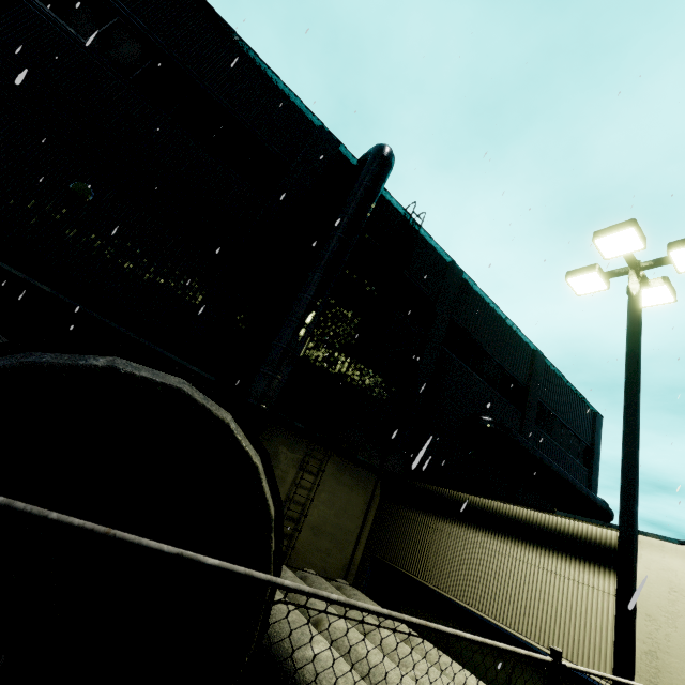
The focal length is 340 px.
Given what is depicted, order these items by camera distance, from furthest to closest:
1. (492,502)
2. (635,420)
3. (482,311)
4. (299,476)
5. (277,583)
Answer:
1. (482,311)
2. (299,476)
3. (492,502)
4. (635,420)
5. (277,583)

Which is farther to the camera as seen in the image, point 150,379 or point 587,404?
point 587,404

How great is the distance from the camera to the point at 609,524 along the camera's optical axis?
6.62 metres

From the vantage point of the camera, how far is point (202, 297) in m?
9.58

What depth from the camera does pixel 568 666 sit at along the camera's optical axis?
2828 mm

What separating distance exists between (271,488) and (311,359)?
9.34m

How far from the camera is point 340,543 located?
10914 mm

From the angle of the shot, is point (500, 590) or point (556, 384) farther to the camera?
point (556, 384)

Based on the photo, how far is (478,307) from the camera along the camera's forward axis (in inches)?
675

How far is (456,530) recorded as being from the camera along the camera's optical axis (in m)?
9.12

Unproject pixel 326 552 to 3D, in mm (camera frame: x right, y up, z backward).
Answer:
(-480, -6505, -10594)

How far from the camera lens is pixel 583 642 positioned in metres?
6.22

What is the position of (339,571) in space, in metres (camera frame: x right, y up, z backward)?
(-0.08, -7.17, -10.75)

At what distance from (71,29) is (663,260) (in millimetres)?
14765

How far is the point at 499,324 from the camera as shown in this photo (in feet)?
59.0

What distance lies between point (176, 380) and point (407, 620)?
1.87 meters

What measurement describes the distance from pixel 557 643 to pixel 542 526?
204cm

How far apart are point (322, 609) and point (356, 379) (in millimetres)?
7156

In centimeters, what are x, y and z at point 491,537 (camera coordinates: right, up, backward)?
(364, -477, -836)

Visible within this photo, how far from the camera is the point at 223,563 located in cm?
148

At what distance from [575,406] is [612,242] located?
60.7 feet

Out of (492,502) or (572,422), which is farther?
(572,422)

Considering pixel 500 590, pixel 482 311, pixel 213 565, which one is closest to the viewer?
pixel 213 565
